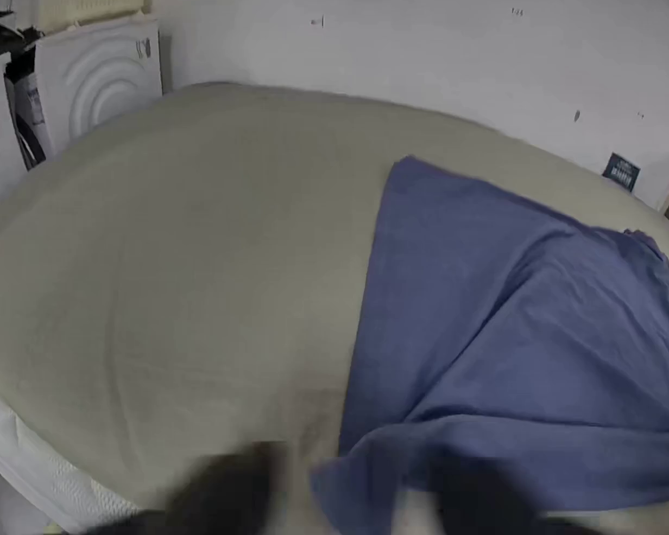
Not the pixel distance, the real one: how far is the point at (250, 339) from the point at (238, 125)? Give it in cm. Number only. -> 54.5
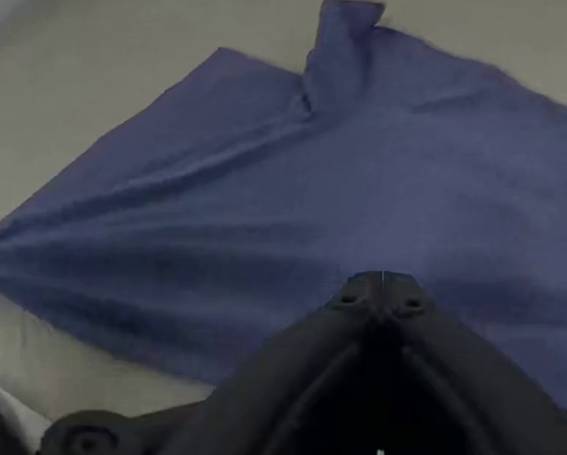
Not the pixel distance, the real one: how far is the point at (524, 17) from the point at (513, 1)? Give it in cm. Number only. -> 5.4
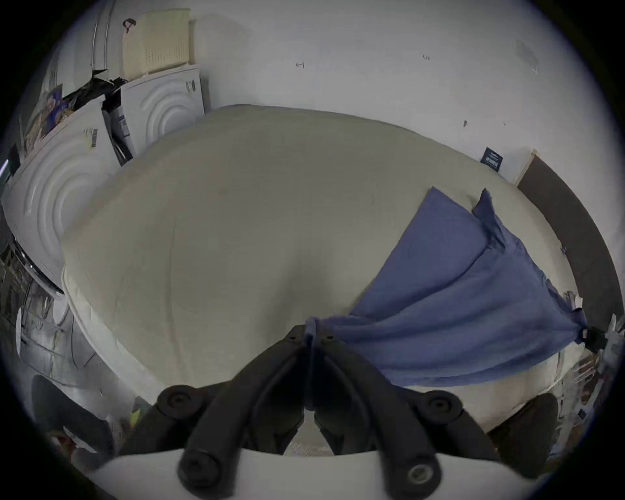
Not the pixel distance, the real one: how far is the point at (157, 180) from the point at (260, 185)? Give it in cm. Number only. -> 28.5
